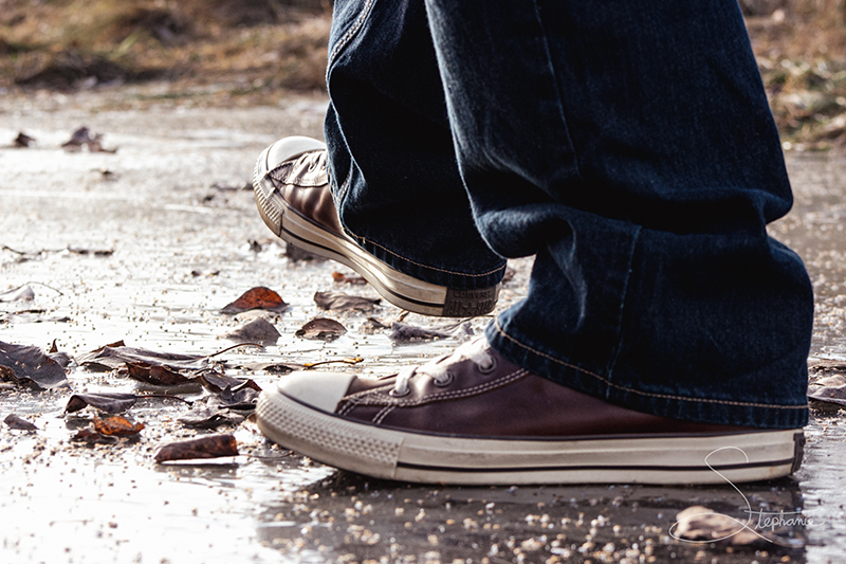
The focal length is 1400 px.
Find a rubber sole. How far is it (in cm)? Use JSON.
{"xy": [527, 453], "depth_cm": 73.8}
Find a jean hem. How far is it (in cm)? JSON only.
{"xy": [641, 396], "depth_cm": 73.4}
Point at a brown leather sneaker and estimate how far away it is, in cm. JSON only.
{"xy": [507, 432], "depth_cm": 74.2}
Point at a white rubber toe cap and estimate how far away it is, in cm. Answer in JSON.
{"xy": [316, 388], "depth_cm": 76.2}
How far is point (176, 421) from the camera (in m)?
0.81
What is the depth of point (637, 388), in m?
0.73
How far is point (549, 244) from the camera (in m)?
0.74
